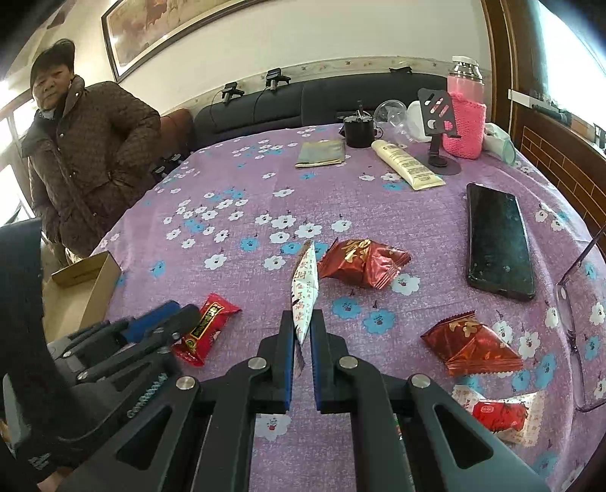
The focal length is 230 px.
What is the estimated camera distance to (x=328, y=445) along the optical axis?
0.10m

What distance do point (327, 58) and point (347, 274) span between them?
1.60 m

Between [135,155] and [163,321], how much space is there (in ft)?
2.00

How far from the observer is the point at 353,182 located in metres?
0.30

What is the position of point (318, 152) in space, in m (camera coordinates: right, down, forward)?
(0.029, -0.188, 0.391)

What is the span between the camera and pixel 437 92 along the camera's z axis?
0.800ft

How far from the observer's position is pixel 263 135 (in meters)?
0.57

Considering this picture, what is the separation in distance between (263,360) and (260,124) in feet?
4.90

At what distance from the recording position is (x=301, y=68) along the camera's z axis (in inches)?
46.49

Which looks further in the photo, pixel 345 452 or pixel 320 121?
pixel 320 121

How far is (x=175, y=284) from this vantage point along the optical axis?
0.23 meters

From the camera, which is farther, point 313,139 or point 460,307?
point 313,139

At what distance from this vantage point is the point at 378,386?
2.55 inches

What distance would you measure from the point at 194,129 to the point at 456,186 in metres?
1.75

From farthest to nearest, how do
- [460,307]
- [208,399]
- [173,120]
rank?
[173,120], [460,307], [208,399]

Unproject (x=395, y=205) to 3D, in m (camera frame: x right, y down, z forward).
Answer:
(0.107, -0.058, 0.248)

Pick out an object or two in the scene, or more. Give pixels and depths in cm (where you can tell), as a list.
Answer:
- wrapped candy (504, 413)
- black smartphone (498, 246): 16.4 cm

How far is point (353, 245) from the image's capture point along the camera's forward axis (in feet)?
0.61
